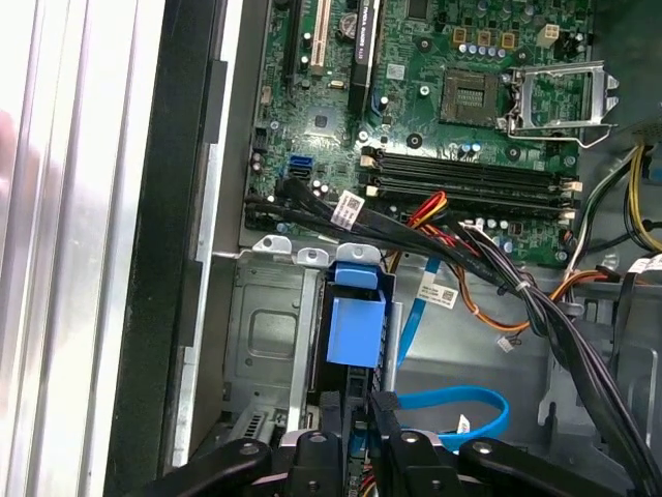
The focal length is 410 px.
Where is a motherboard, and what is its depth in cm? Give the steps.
Pixel: (389, 97)
Endpoints: (258, 103), (579, 133)
Size in pixels = sqrt((579 - 258)^2 + (133 - 103)^2) = 322 px
Actual size: about 23.7 cm
Depth = focal length * actual size / size in pixels = 410 * 23.7 / 322 = 30.2 cm
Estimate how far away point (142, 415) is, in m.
0.145
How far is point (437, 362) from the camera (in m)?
0.320
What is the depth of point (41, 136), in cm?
32.5
